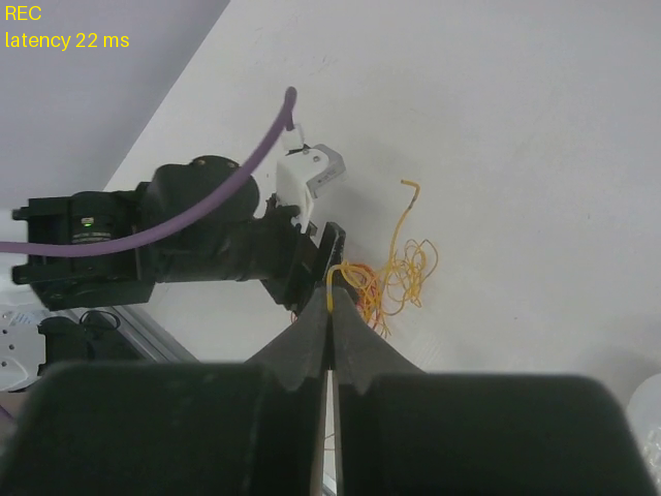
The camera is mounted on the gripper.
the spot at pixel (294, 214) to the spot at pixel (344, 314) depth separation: 9.8 inches
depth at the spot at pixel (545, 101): 19.3 inches
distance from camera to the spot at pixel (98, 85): 26.8 inches
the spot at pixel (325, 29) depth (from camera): 25.2 inches
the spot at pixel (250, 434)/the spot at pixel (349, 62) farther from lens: the spot at pixel (349, 62)
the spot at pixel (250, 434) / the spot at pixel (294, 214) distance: 13.2 inches
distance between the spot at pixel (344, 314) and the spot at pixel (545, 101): 19.6 inches
